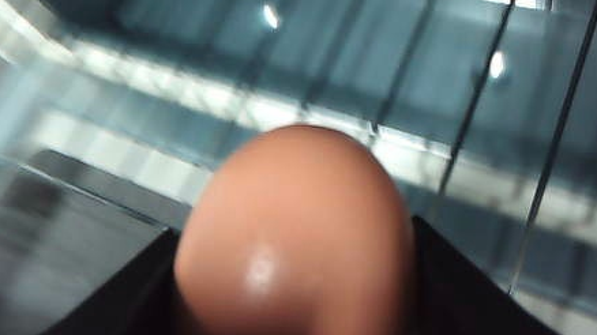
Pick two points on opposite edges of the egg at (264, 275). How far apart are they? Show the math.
Physical size: about 3.8 cm
Edge pixels: (175, 275), (412, 275)
Size in the image = 412 - 175 = 237 px
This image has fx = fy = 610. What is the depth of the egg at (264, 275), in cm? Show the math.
Distance = focal length * physical size / size in the image = 610 * 3.8 / 237 = 9.8 cm
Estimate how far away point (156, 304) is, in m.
0.096
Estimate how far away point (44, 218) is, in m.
0.273
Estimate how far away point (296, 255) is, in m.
0.092
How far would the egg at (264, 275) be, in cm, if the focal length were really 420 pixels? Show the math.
Distance = focal length * physical size / size in the image = 420 * 3.8 / 237 = 6.7 cm
